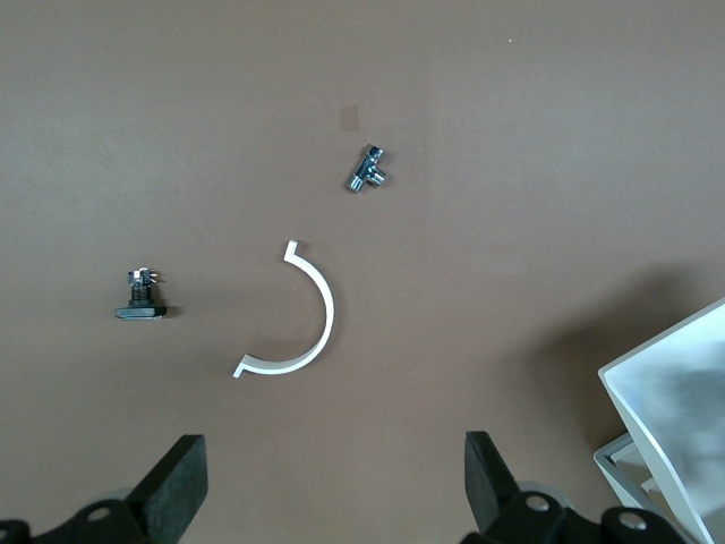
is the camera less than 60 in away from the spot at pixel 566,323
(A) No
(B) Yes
B
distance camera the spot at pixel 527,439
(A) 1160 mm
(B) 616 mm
B
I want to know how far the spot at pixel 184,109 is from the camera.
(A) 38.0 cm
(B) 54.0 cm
B
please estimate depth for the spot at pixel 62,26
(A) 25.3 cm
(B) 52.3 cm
B
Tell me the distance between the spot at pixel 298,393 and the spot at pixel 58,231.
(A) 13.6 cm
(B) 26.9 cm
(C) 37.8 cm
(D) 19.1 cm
C
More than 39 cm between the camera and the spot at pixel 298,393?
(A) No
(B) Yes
B
